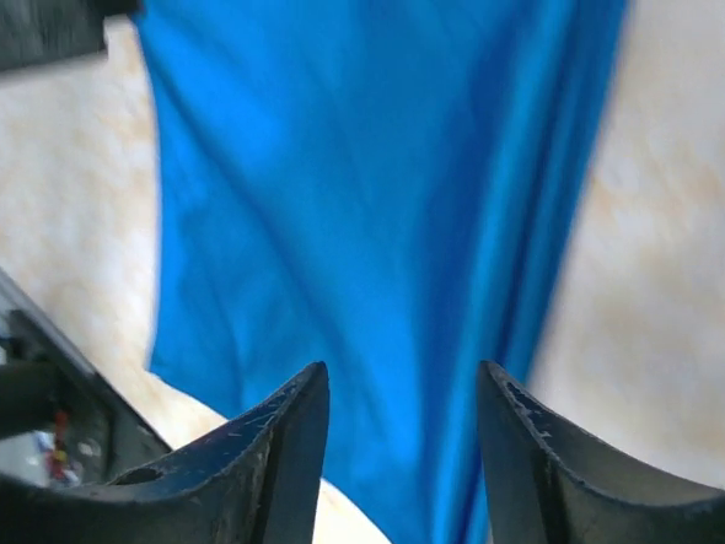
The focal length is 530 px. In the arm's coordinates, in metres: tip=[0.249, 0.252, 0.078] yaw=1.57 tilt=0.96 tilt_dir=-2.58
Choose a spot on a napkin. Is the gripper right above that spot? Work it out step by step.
Napkin: at (363, 184)
Where the gripper would land: (505, 340)
Offset right in the image ≈ -0.068 m
Offset up in the image ≈ 0.061 m
Image right, in the arm's axes = (cos(yaw), sin(yaw)) = (cos(1.57), sin(1.57)) = (0.001, 1.000)
Image up, in the arm's axes = (-sin(yaw), cos(yaw)) = (-1.000, 0.001)
Move = offset right × image right + offset up × image up = -0.068 × (0.001, 1.000) + 0.061 × (-1.000, 0.001) = (-0.061, -0.068) m
Target = tip + move = (0.249, 0.252) + (-0.061, -0.068) = (0.188, 0.184) m
Length of the move = √((-0.061)² + (-0.068)²) = 0.091 m
Lined up (within 0.02 m)? 0.091 ≥ 0.02, so no
